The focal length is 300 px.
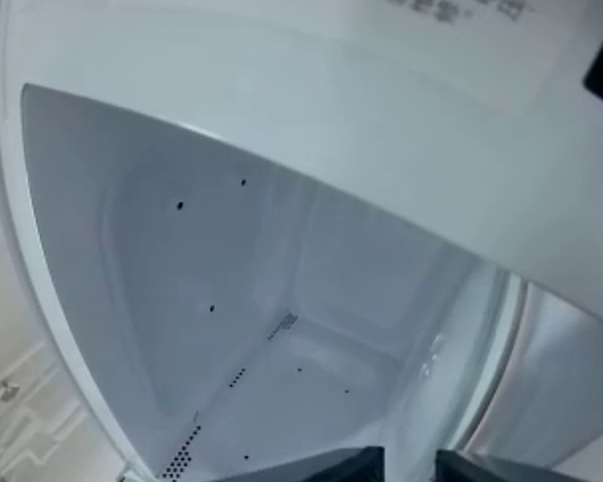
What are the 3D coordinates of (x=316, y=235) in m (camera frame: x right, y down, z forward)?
(0.016, -0.007, 0.350)

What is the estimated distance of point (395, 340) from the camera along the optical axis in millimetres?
362

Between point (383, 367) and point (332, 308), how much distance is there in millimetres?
104

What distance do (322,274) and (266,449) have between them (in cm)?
20.6

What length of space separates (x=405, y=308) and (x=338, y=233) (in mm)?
124

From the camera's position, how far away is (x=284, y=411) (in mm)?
296

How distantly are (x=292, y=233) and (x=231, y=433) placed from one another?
211 millimetres

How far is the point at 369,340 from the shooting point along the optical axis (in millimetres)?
375

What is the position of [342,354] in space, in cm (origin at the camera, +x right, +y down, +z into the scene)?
(4.7, 14.5, 36.8)

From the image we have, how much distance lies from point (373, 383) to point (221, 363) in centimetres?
18.4

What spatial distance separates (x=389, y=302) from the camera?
1.152ft

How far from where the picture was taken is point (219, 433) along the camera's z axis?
256 millimetres

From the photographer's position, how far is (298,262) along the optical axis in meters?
0.370

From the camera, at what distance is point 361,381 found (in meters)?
0.340

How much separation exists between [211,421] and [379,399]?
191mm

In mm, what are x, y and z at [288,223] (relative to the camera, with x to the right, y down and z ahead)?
(-13, -18, 315)

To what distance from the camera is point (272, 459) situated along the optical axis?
252 millimetres

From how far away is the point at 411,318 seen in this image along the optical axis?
1.124ft
